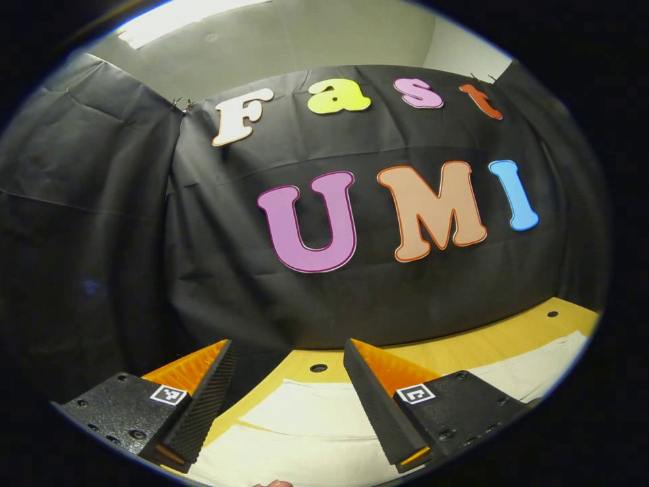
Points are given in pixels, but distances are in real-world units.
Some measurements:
pixel (243, 108) → pixel (116, 184) length	21.7 inches
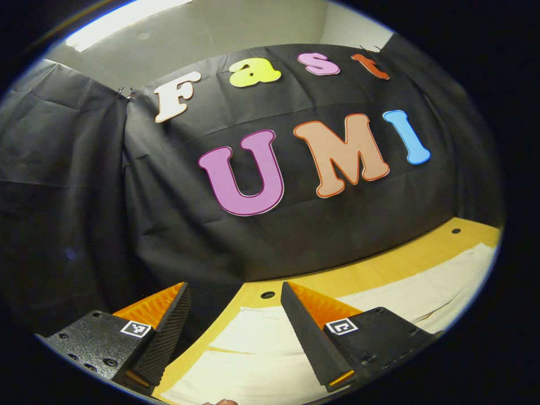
pixel (292, 305) → pixel (122, 234) length	30.2 inches
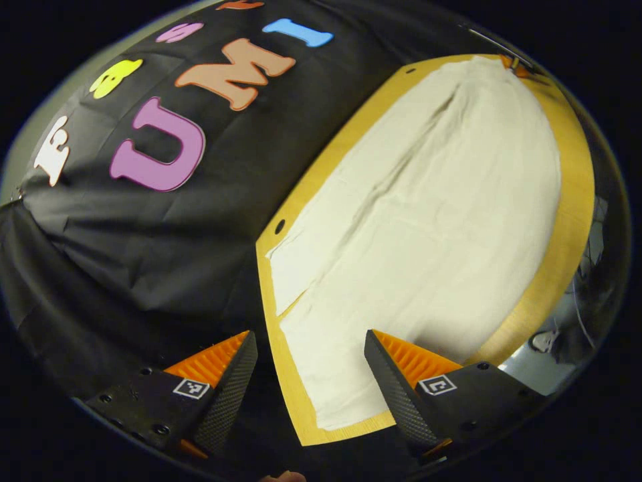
pixel (414, 184) → pixel (250, 350) length	11.2 inches
